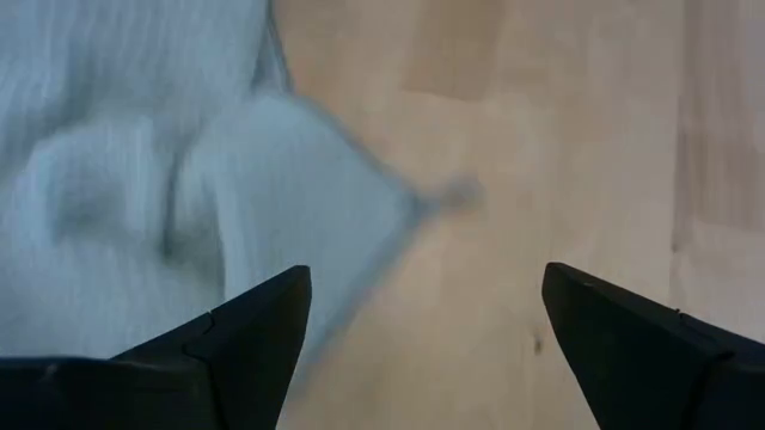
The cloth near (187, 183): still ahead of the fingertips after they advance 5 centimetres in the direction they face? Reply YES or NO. YES
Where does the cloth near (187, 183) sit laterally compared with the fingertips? 104 millimetres left
